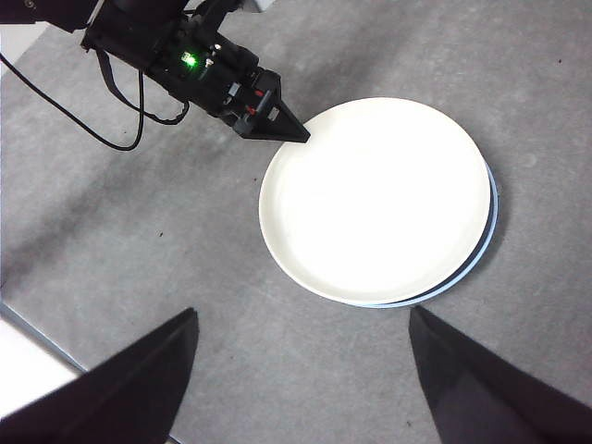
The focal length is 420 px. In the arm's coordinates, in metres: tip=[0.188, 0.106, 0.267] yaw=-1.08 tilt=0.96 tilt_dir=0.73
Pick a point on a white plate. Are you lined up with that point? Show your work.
White plate: pixel (375, 208)
Going straight down, the gripper lands at: (400, 418)
Offset right in the image ≈ -0.002 m
Offset up in the image ≈ 0.181 m
Image right, in the arm's axes = (cos(yaw), sin(yaw)) = (cos(-1.08), sin(-1.08)) = (0.471, -0.882)
Image up, in the arm's axes = (-sin(yaw), cos(yaw)) = (0.882, 0.471)
Move = offset right · image right + offset up · image up = -0.002 · (0.471, -0.882) + 0.181 · (0.882, 0.471) = (0.159, 0.087) m
Goal = tip + move = (0.188, 0.106) + (0.159, 0.087) = (0.347, 0.193) m
Distance to move = √(0.159² + 0.087²) = 0.181 m
Lined up (within 0.02 m)? 0.181 ≥ 0.02, so no
